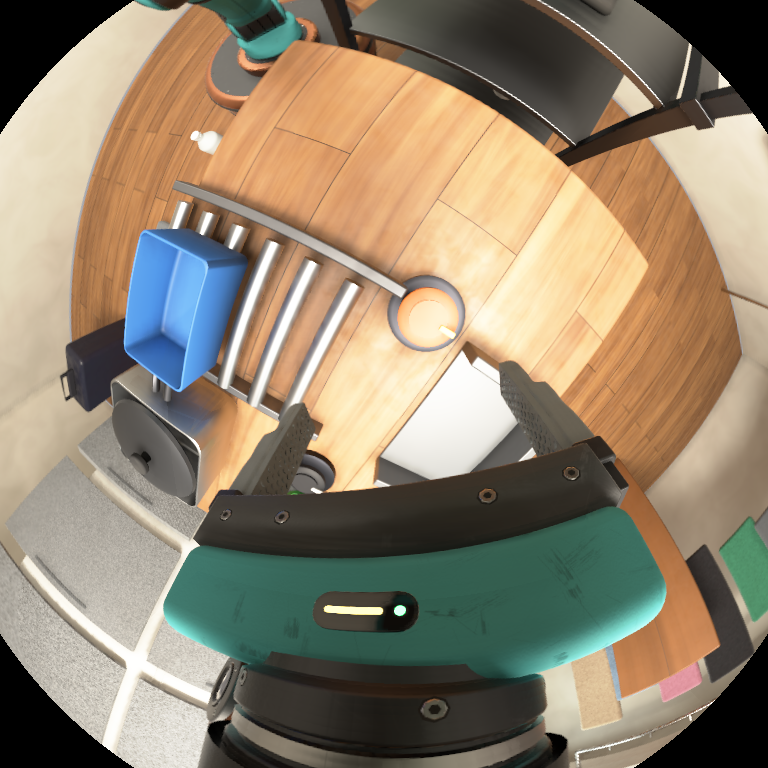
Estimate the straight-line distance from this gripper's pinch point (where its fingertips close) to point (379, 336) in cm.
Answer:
24.3

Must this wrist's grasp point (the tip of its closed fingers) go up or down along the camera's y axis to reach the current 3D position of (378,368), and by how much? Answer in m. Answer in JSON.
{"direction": "up", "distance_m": 0.031}

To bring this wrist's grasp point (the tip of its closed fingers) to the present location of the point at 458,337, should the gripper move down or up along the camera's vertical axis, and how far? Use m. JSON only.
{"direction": "up", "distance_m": 0.074}

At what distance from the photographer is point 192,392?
391 mm

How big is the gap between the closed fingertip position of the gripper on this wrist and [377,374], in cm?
25.8

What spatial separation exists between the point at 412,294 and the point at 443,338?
2.66 inches

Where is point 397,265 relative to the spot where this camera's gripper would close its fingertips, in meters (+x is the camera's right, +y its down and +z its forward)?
(0.008, -0.163, 0.185)

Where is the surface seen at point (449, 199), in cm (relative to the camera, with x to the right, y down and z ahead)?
(8.4, -23.6, 29.2)

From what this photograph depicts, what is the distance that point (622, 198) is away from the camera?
0.78m

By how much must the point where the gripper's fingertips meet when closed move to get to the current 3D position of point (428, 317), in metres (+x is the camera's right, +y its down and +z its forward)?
(0.044, -0.089, 0.172)

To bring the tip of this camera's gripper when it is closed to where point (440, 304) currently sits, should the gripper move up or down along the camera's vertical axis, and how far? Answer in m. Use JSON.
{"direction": "up", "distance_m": 0.103}

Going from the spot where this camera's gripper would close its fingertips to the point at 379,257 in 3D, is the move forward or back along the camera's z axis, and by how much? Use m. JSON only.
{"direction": "forward", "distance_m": 0.182}

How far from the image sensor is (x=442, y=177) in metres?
0.28

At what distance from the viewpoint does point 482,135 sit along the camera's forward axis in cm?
24.3

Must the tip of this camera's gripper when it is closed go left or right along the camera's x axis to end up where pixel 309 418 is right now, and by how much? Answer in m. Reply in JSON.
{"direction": "left", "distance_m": 0.054}

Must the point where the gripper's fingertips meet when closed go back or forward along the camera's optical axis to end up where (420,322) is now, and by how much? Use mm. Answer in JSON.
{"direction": "forward", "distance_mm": 176}

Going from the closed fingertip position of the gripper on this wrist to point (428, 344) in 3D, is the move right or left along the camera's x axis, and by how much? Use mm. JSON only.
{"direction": "right", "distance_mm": 47}

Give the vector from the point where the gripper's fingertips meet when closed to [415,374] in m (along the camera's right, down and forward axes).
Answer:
(0.037, -0.022, 0.252)

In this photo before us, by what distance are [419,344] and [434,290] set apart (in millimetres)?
71

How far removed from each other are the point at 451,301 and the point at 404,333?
0.07 m
